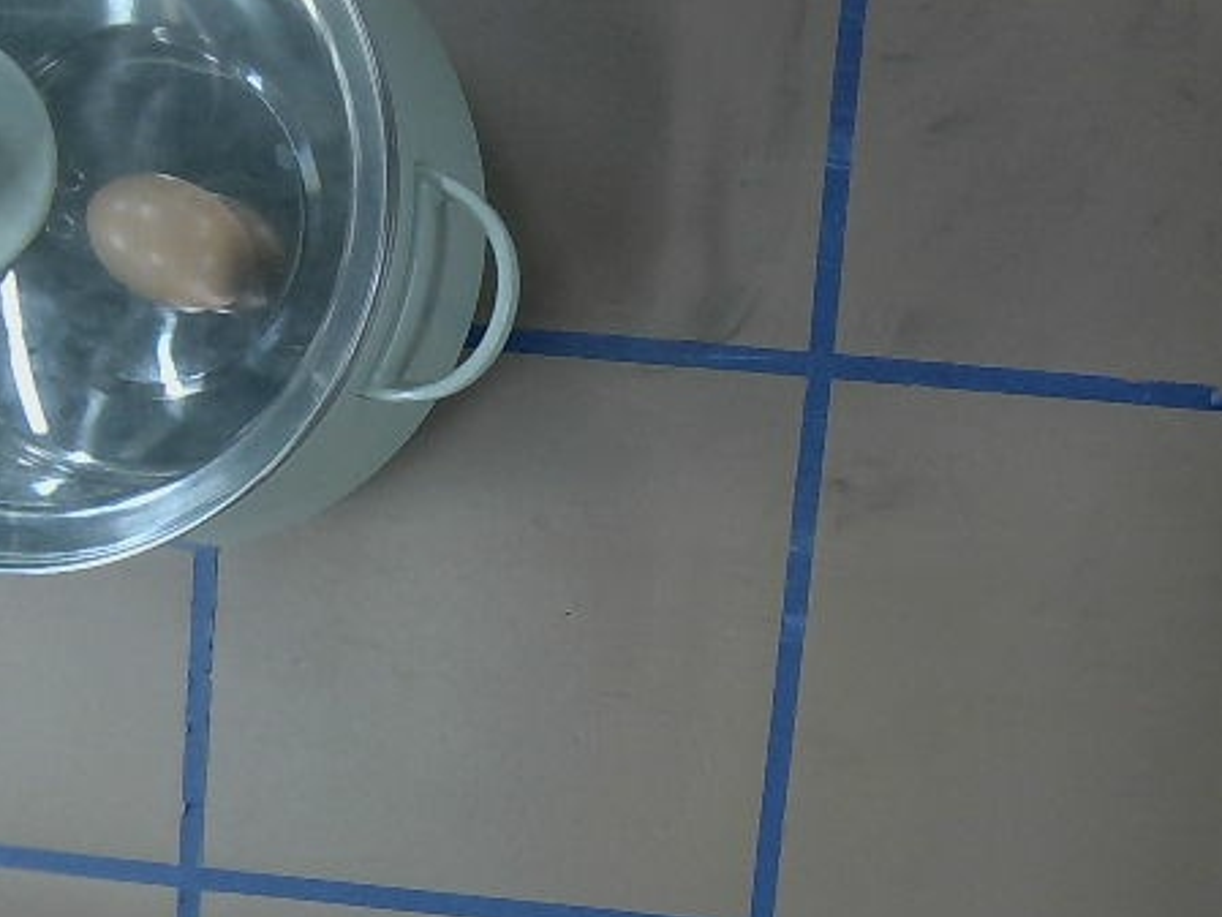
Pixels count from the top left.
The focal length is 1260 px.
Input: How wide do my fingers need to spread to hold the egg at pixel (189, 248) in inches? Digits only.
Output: 1.6
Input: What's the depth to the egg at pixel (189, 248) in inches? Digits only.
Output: 16.4
